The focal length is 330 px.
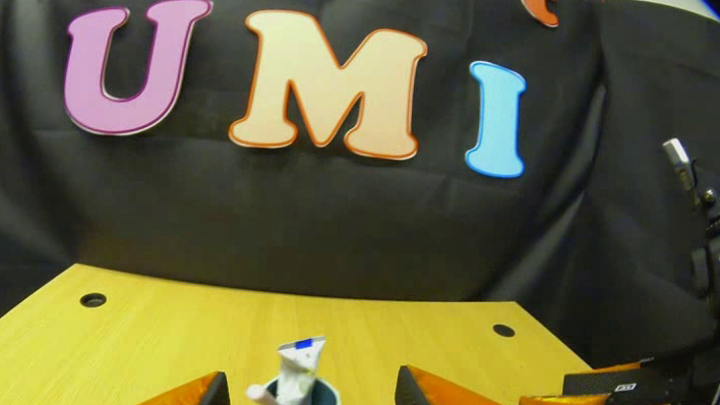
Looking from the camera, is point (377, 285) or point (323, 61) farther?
point (377, 285)

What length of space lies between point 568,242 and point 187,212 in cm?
99.5

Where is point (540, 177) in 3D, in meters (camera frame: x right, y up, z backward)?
(0.461, 0.083, -0.739)

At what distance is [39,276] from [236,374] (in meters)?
0.581

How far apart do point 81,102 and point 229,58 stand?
0.298 meters

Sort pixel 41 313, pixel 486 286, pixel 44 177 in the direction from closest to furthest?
1. pixel 41 313
2. pixel 44 177
3. pixel 486 286

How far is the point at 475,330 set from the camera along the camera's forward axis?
638 mm

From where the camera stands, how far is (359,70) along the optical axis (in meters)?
0.563

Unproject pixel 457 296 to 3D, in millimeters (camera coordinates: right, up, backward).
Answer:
(258, -267, -784)

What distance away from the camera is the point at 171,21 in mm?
422

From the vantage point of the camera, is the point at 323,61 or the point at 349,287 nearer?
the point at 323,61

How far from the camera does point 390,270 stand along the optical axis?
708 millimetres

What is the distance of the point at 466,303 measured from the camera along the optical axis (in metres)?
0.766

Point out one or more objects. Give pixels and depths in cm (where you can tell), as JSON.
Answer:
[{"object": "toothpaste", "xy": [300, 371]}, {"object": "toothbrush", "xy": [272, 403]}, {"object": "wooden desktop", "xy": [153, 342], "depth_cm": 38.9}]

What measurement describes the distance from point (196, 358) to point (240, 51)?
58.2 centimetres

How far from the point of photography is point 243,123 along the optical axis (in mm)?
529

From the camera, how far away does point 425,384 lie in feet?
0.393

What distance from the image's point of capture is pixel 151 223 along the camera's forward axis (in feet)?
1.777
